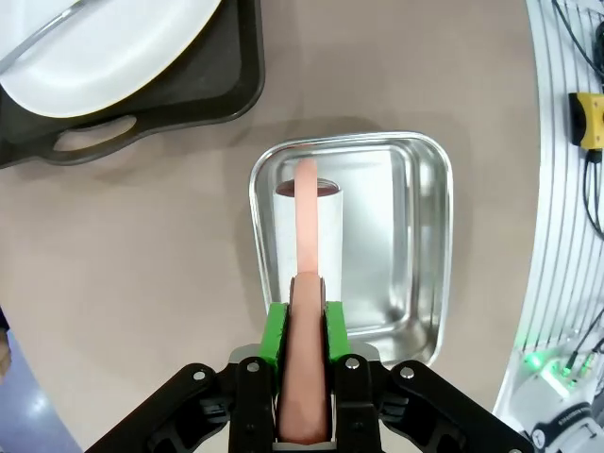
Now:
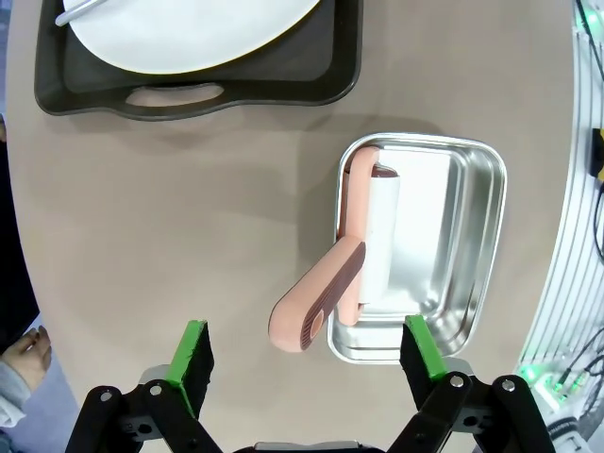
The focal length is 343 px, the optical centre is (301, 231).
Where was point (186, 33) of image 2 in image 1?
[94, 70]
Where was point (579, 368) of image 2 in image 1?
[587, 349]
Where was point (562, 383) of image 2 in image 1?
[570, 367]
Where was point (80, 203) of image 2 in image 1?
[36, 249]
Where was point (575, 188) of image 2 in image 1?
[557, 160]
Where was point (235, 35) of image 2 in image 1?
[138, 63]
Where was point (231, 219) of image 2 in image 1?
[170, 249]
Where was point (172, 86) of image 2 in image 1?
[94, 124]
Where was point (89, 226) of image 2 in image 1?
[47, 269]
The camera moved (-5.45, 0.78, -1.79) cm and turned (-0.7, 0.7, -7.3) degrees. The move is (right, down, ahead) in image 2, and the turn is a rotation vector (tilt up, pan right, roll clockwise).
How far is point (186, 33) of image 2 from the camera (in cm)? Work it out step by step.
In image 1: (94, 70)
Lens distortion: too large to triangulate
Estimated depth ≈ 22.1 cm
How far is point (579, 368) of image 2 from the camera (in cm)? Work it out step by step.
In image 1: (587, 349)
Lens distortion: too large to triangulate
Estimated depth ≈ 48.1 cm
